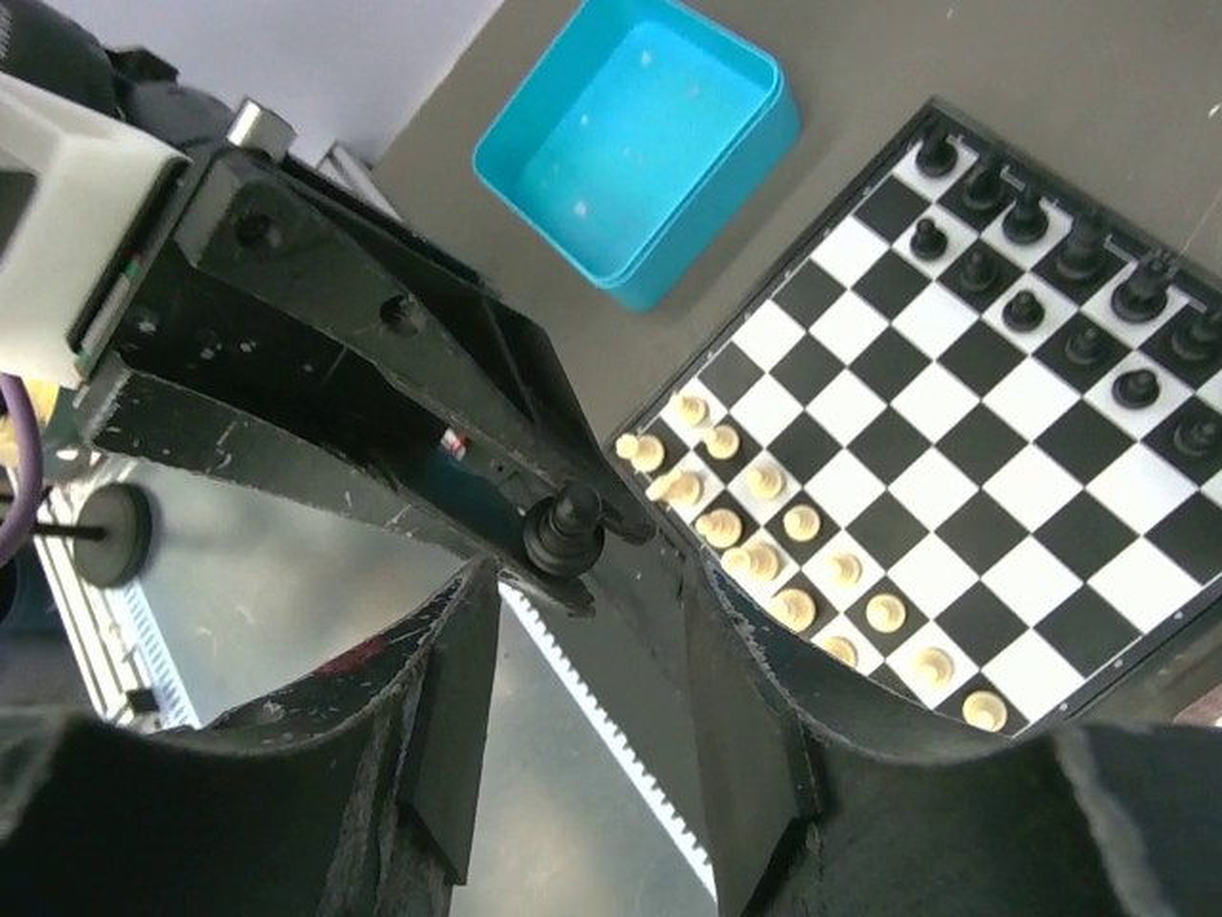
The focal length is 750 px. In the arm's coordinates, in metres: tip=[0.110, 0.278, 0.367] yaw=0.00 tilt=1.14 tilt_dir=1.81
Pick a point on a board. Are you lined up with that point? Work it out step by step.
Board: pixel (1033, 514)
Going straight down, the gripper lands at: (845, 604)
Error right in the image ≈ 0.104 m
Error up in the image ≈ 0.048 m
Image right, in the arm's axes = (cos(yaw), sin(yaw)) = (cos(0.00), sin(0.00)) = (1.000, 0.000)
Image up, in the arm's axes = (-sin(yaw), cos(yaw)) = (0.000, 1.000)
Move = error right · image right + error up · image up = 0.104 · (1.000, 0.000) + 0.048 · (0.000, 1.000) = (0.104, 0.048) m
Target = tip + move = (0.110, 0.278) + (0.104, 0.048) = (0.214, 0.326) m
Length of the move = √(0.104² + 0.048²) = 0.115 m
Lined up (within 0.02 m)? 0.115 ≥ 0.02, so no
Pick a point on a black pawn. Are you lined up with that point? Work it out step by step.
Black pawn: pixel (1024, 224)
Going straight down, the gripper lands at: (845, 604)
Error right in the image ≈ 0.114 m
Error up in the image ≈ 0.211 m
Image right, in the arm's axes = (cos(yaw), sin(yaw)) = (cos(0.00), sin(0.00)) = (1.000, 0.000)
Image up, in the arm's axes = (-sin(yaw), cos(yaw)) = (0.000, 1.000)
Move = error right · image right + error up · image up = 0.114 · (1.000, 0.000) + 0.211 · (0.000, 1.000) = (0.114, 0.211) m
Target = tip + move = (0.110, 0.278) + (0.114, 0.211) = (0.224, 0.489) m
Length of the move = √(0.114² + 0.211²) = 0.240 m
Lined up (within 0.02 m)? 0.240 ≥ 0.02, so no
